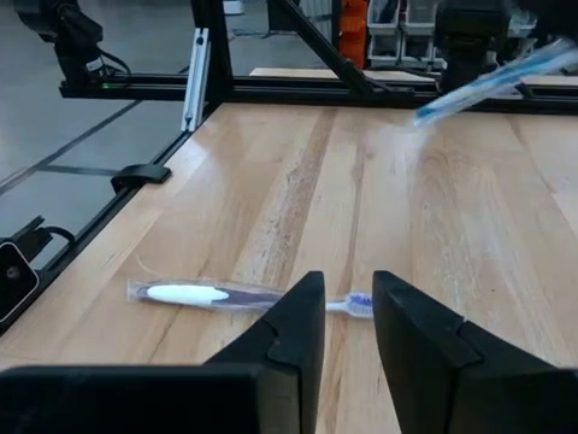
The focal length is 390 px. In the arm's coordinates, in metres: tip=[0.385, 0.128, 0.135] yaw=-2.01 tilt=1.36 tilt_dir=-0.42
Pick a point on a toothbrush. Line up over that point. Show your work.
Toothbrush: at (202, 295)
Where the gripper would land: below the picture
Error right in the picture ≈ -0.093 m
Error up in the picture ≈ 0.120 m
Picture right, in the arm's axes = (cos(yaw), sin(yaw)) = (cos(-2.01), sin(-2.01)) = (-0.425, -0.905)
Picture up, in the arm's axes = (-sin(yaw), cos(yaw)) = (0.905, -0.425)
Move = error right · picture right + error up · picture up = -0.093 · (-0.425, -0.905) + 0.120 · (0.905, -0.425) = (0.148, 0.033) m
Target = tip + move = (0.385, 0.128) + (0.148, 0.033) = (0.533, 0.161) m
Distance to move = √(0.148² + 0.033²) = 0.152 m
Already lined up (within 0.02 m)? 0.152 ≥ 0.02, so no
